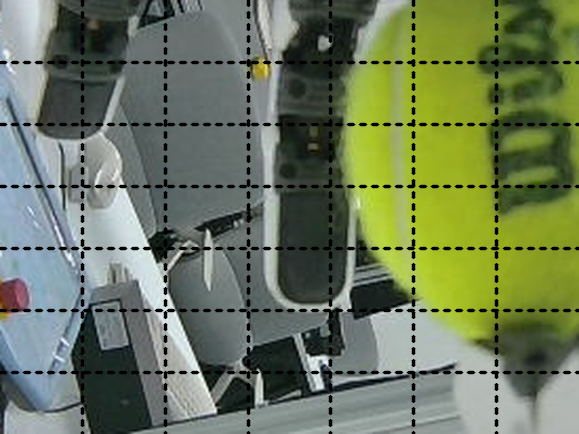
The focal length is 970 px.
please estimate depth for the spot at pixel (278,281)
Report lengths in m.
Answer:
Estimated at 0.212 metres.
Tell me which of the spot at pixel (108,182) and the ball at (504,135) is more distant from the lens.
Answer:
It would be the spot at pixel (108,182).
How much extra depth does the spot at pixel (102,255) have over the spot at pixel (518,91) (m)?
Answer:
My estimate is 1.135 metres.
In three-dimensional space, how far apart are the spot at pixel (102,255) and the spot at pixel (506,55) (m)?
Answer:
It's about 1.164 metres.
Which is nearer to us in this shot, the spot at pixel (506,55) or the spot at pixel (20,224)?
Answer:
The spot at pixel (506,55) is the nearer one.
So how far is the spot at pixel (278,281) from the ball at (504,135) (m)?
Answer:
Best guess: 0.113 metres.
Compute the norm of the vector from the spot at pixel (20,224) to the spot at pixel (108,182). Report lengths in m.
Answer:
Just about 0.347 metres.
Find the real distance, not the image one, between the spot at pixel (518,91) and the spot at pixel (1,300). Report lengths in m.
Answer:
Around 0.773 metres, point to point.
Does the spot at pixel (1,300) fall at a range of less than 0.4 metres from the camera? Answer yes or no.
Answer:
no
